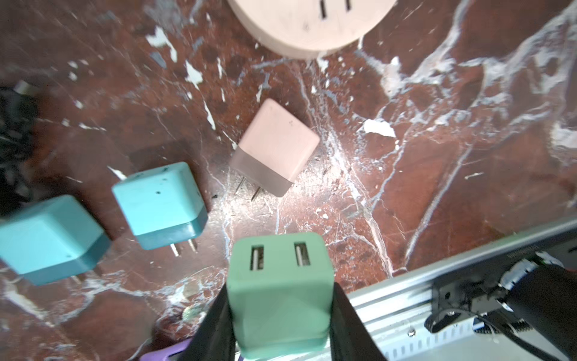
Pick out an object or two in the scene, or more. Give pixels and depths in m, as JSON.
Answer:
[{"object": "round pink power strip", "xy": [312, 25], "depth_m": 0.100}, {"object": "pink plug", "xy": [276, 149], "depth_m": 0.122}, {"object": "green plug", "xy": [279, 300], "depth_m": 0.073}]

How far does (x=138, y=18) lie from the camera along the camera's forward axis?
113mm

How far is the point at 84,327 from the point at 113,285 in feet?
0.18

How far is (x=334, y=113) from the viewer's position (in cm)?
14.5

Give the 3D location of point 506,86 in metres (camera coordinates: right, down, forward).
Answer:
(0.169, -0.067, 0.155)

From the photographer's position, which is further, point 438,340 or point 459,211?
point 438,340

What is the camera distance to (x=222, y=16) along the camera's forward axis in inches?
4.62

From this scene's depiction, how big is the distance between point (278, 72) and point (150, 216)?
11.8 centimetres

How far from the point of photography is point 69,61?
0.379 feet

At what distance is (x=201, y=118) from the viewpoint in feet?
0.44

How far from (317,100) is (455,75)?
0.10 m

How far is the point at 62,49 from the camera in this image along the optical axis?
11.3 centimetres

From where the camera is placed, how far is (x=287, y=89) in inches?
5.34

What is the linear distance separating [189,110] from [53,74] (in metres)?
0.07

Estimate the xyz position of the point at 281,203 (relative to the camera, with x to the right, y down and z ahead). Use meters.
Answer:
(-0.005, 0.018, 0.165)

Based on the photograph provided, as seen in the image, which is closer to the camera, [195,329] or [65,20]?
[65,20]

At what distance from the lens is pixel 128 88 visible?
124mm

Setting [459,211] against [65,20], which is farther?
[459,211]
